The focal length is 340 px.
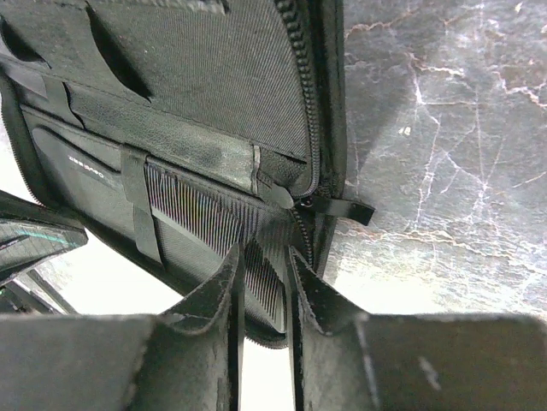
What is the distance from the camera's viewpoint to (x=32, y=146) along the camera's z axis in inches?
8.91

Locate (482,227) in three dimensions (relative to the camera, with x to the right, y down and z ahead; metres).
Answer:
(0.069, 0.007, 0.109)

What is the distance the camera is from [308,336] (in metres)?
0.083

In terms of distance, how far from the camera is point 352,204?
0.123 metres

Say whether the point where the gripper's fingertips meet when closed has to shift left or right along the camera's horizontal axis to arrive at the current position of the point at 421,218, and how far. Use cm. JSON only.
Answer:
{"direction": "right", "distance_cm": 5.5}

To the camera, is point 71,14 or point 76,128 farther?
point 76,128

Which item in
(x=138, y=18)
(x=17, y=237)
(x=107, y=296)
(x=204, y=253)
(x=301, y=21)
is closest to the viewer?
(x=301, y=21)

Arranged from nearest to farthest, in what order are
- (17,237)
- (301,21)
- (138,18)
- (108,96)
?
(301,21) < (138,18) < (108,96) < (17,237)

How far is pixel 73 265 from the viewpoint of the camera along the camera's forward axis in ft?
1.070

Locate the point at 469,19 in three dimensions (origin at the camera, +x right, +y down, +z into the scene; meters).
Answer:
(0.051, -0.048, 0.085)

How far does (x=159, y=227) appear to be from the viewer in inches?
7.57

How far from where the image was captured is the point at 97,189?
8.31 inches

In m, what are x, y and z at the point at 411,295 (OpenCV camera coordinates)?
(0.057, 0.037, 0.137)

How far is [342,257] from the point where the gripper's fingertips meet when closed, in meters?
0.033

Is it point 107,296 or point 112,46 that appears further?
point 107,296

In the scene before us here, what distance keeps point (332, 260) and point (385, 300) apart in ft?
0.094

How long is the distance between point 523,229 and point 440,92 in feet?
0.165

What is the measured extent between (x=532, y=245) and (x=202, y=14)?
0.387ft

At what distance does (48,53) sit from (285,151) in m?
0.116

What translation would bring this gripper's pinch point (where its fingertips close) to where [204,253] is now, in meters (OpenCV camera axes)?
(-0.034, 0.004, 0.031)

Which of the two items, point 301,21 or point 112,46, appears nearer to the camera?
point 301,21

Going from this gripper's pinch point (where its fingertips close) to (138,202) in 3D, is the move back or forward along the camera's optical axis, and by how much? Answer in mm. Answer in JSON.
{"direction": "forward", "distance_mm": 40}

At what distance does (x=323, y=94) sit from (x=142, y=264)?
177 millimetres

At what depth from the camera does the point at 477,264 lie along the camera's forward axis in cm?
11.6

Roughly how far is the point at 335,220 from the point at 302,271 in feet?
0.107

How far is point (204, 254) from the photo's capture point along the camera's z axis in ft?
0.594

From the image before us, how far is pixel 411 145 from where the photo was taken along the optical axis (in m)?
0.108
